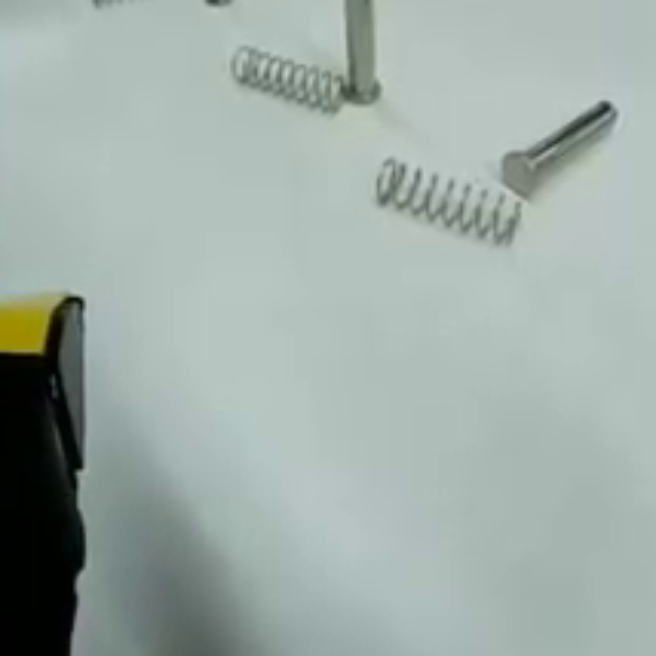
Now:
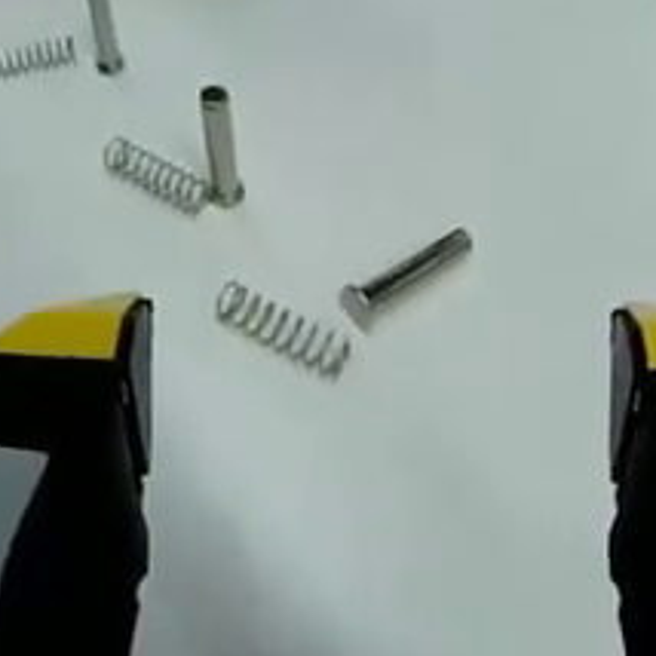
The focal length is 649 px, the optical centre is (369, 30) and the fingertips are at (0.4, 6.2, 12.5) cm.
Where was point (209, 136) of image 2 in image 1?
[350, 27]
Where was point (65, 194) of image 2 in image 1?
[190, 106]
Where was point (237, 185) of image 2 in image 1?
[374, 84]
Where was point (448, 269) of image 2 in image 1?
[598, 140]
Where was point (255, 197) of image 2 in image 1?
[391, 96]
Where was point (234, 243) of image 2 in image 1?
[379, 134]
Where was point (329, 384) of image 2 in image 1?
[503, 251]
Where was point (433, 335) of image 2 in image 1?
[597, 198]
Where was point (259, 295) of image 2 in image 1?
[419, 171]
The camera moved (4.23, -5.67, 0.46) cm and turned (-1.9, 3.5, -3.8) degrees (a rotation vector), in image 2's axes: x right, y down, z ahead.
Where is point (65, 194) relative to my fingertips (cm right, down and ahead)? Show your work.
In image 1: (190, 106)
Lens distortion: too large to triangulate
Depth by eye ~ 26.7 cm
Right of the camera ~ -13.9 cm
Down from the camera ~ 7.5 cm
From the fingertips = (right, down, depth) - fingertips = (-13.9, 7.5, 26.7) - (0.4, 6.2, 12.5) = (-14.3, 1.3, 14.2) cm
Is that point where the fingertips would close? no
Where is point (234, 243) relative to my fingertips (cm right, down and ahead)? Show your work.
In image 1: (379, 134)
Lens distortion: too large to triangulate
Depth by eye ~ 25.7 cm
Right of the camera ~ -5.7 cm
Down from the camera ~ 8.9 cm
From the fingertips = (right, down, depth) - fingertips = (-5.7, 8.9, 25.7) - (0.4, 6.2, 12.5) = (-6.1, 2.7, 13.2) cm
Is that point where the fingertips would close? no
